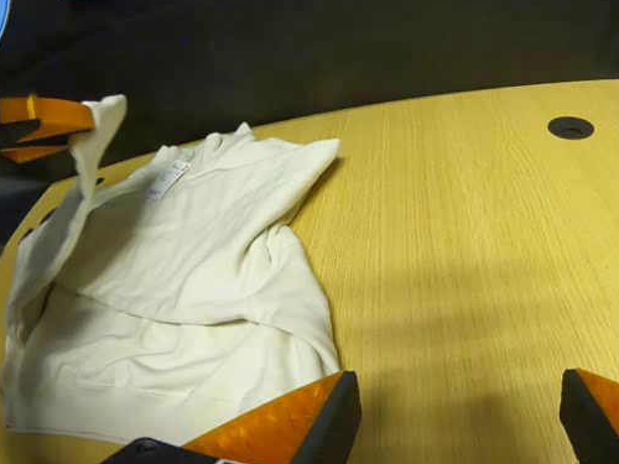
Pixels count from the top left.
quick check: the wooden table at (550,275) or the point at (166,196) closer to cam?
wooden table at (550,275)
quick check: the point at (227,69) or the point at (120,276) closer to cam?
point at (120,276)
quick check: the point at (427,417) or the cream long-sleeved garment at (178,275) closer to cam?
point at (427,417)
quick check: the point at (592,282) or the point at (328,51) closer to cam?
point at (592,282)
